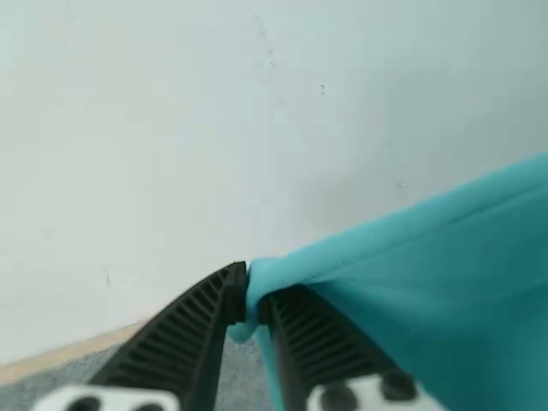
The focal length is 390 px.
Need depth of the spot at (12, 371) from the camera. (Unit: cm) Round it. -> 33
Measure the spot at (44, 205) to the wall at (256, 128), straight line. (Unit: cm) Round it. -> 14
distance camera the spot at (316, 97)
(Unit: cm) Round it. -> 21
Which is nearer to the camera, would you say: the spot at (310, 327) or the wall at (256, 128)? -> spot at (310, 327)
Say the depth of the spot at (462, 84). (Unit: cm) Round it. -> 22
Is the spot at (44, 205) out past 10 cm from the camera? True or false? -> True.
